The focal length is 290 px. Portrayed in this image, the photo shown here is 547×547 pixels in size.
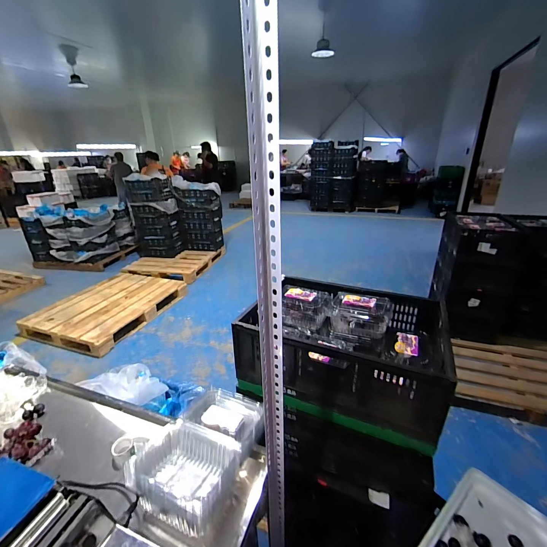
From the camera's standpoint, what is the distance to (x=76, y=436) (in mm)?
873

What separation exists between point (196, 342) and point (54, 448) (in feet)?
5.807

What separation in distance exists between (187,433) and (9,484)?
13.34 inches

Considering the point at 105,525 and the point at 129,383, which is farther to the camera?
the point at 129,383

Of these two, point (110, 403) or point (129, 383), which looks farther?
point (129, 383)

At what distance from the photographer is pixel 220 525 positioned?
2.181 ft

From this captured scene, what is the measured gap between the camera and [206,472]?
691mm

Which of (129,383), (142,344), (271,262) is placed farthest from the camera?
(142,344)

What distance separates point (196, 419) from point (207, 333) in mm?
1942

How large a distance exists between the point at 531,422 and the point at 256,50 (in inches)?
103.03

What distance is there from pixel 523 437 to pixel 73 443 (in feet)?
7.490

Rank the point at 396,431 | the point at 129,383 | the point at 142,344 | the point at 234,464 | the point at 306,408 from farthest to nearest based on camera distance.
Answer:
the point at 142,344 > the point at 129,383 > the point at 306,408 > the point at 396,431 > the point at 234,464

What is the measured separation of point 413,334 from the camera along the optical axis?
1028mm

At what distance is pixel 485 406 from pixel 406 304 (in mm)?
1695

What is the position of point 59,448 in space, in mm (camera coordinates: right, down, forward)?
(-617, 504, 833)

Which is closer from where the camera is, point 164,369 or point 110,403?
point 110,403

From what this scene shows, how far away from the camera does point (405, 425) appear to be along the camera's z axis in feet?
2.576

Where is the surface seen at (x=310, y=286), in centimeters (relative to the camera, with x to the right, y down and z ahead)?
(15.0, 5.2, 117.1)

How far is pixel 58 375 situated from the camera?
2175 mm

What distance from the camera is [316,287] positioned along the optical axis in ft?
3.862

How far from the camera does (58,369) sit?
2.213 meters

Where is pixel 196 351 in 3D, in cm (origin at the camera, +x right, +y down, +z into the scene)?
(-65.6, 66.3, 245.1)

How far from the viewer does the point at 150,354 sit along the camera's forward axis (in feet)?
7.841
